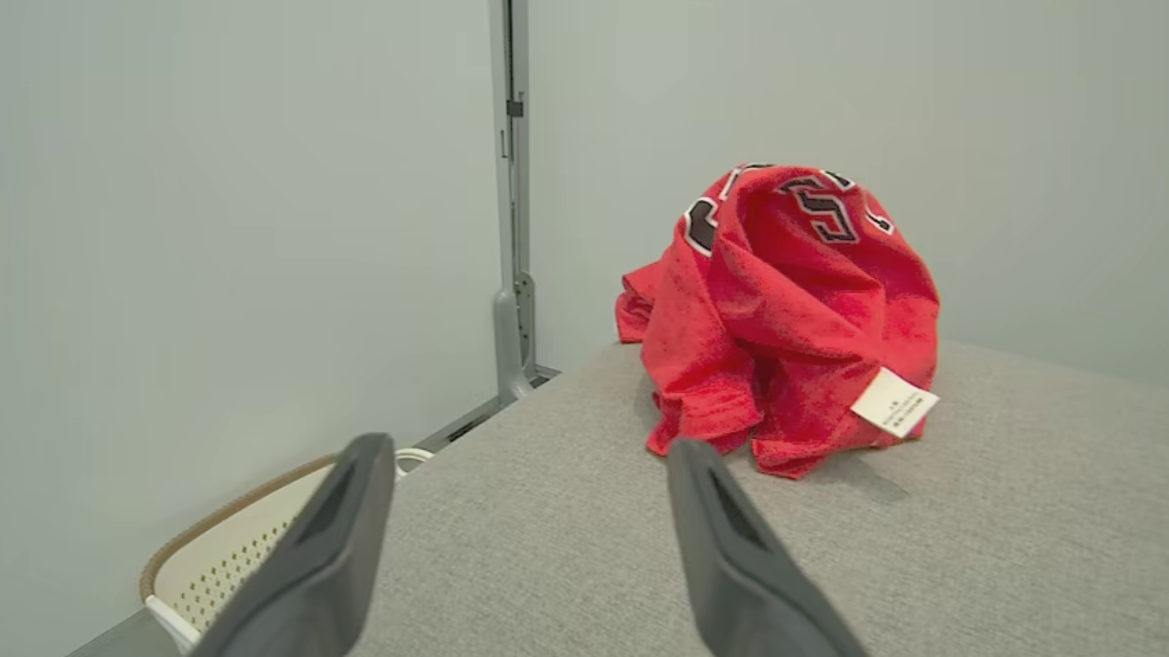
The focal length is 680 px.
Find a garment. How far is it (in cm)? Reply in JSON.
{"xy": [779, 306], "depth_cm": 33.8}
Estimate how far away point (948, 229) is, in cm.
73.0
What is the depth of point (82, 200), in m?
0.530
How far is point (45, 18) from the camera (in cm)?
47.7
